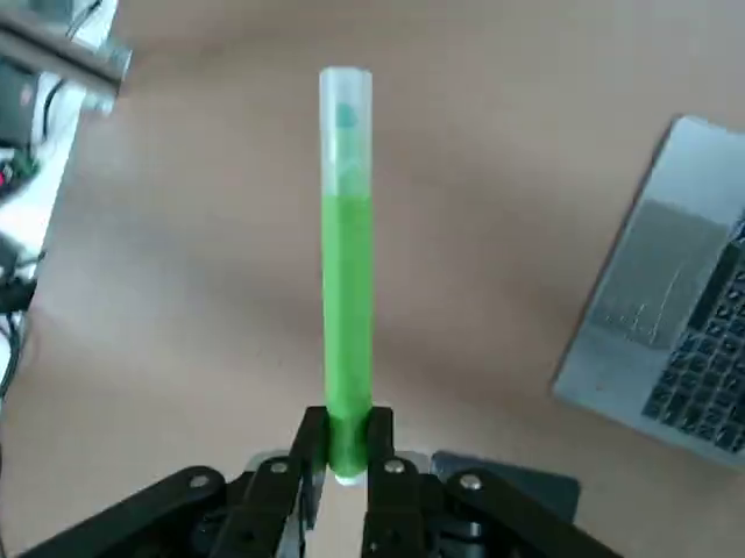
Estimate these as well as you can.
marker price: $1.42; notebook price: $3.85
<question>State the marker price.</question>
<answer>$1.42</answer>
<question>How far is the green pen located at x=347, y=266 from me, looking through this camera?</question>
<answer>0.131 m</answer>
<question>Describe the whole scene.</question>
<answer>A black gripper holds a bright green, tube-like object with a clear, pale end, pointing away from the gripper. Below it is a plain tan surface, with part of a silver laptop with dark keys on the right. Cables and other equipment are partly visible along the left edge.</answer>
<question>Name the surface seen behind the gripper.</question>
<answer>A plain tan surface</answer>
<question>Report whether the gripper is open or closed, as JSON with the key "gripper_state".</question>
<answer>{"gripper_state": "closed"}</answer>
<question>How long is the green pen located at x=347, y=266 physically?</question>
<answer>0.123 m</answer>
